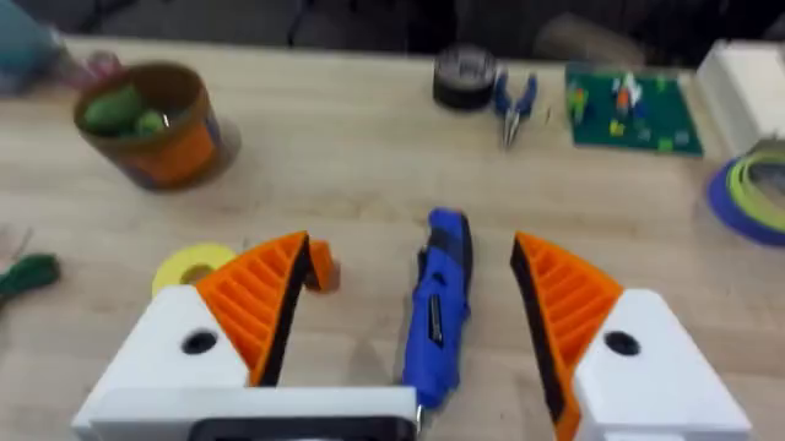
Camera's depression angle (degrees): 56
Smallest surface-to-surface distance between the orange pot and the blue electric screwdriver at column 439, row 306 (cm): 26.7
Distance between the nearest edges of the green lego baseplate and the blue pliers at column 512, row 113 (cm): 4.3
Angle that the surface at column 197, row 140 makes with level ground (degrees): 82
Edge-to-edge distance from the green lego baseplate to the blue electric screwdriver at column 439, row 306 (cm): 21.9
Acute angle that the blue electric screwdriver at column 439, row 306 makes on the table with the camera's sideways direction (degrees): 81
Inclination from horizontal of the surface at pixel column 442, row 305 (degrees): 15
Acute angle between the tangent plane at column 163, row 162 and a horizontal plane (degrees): 81
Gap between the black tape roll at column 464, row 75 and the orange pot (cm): 27.8
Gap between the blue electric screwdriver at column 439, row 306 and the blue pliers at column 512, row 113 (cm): 15.3
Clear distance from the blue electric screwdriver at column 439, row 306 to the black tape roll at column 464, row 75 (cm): 19.3
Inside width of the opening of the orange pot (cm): 13.1
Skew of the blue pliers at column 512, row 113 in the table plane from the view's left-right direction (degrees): 81
